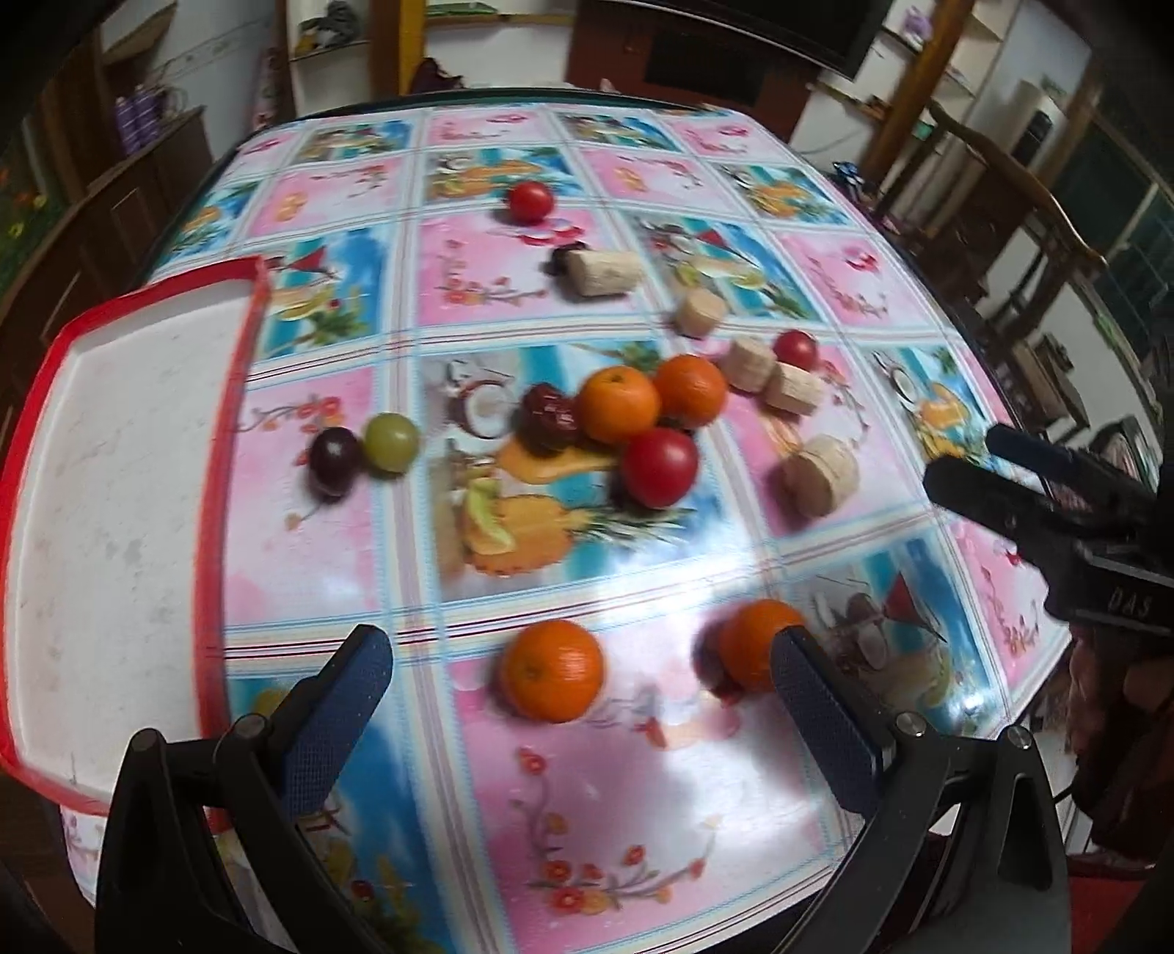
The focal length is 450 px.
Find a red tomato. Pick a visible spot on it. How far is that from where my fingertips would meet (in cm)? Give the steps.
Where the fingertips would meet: at (581, 614), depth ≈ 13.1 cm
Red tomato: at (658, 465), depth ≈ 17.4 cm
Forward = object depth − fingertip depth = 17.4 − 13.1 = 4.3 cm
Right of the fingertips ≈ 3.0 cm
Down from the fingertips ≈ -4.7 cm
Total distance = √(forward² + right² + down²) = √(4.3² + 3.0² + (-4.7)²) = 7.0 cm
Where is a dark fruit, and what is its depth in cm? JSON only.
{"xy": [336, 452], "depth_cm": 15.7}
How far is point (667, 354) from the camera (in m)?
0.236
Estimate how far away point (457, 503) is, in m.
0.181
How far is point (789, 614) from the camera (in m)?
0.153
